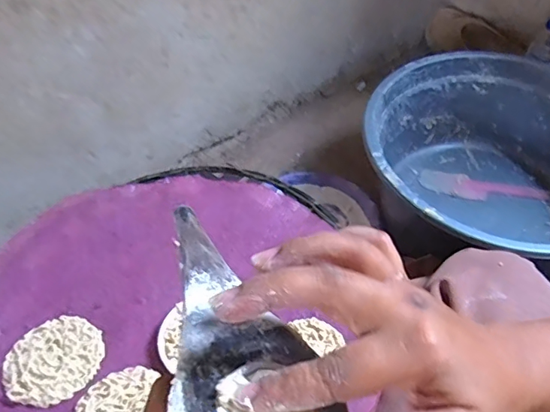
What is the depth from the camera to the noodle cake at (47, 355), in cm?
42.4
